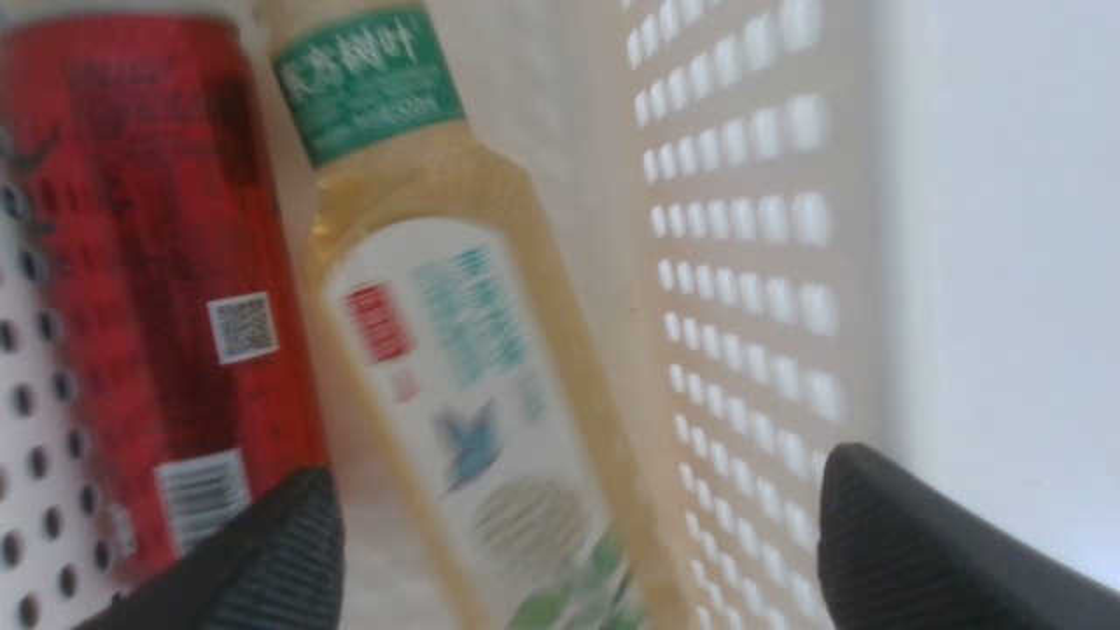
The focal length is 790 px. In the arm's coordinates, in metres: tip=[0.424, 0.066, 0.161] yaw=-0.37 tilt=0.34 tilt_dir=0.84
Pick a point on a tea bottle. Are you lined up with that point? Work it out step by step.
Tea bottle: pixel (454, 385)
Where the gripper would land: (545, 437)
Error right in the image: about -0.020 m
Error up in the image: about 0.014 m
Image right, in the arm's axes = (cos(yaw), sin(yaw)) = (cos(-0.37), sin(-0.37)) = (0.932, -0.362)
Image up, in the arm's axes = (-sin(yaw), cos(yaw)) = (0.362, 0.932)
Move = error right * image right + error up * image up = -0.020 * (0.932, -0.362) + 0.014 * (0.362, 0.932) = (-0.014, 0.020) m
Target = tip + move = (0.424, 0.066) + (-0.014, 0.020) = (0.410, 0.086) m
Length of the move = sqrt((-0.014)^2 + 0.020^2) = 0.024 m
Lined up (within 0.02 m)? 0.024 >= 0.02, so no
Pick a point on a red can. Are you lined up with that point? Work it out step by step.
Red can: pixel (142, 300)
Where the gripper would land: (545, 437)
Error right in the image: about -0.090 m
Error up in the image: about 0.035 m
Image right, in the arm's axes = (cos(yaw), sin(yaw)) = (cos(-0.37), sin(-0.37)) = (0.932, -0.362)
Image up, in the arm's axes = (-sin(yaw), cos(yaw)) = (0.362, 0.932)
Move = error right * image right + error up * image up = -0.090 * (0.932, -0.362) + 0.035 * (0.362, 0.932) = (-0.071, 0.065) m
Target = tip + move = (0.424, 0.066) + (-0.071, 0.065) = (0.353, 0.131) m
Length of the move = sqrt((-0.071)^2 + 0.065^2) = 0.096 m
Lined up (within 0.02 m)? 0.096 >= 0.02, so no
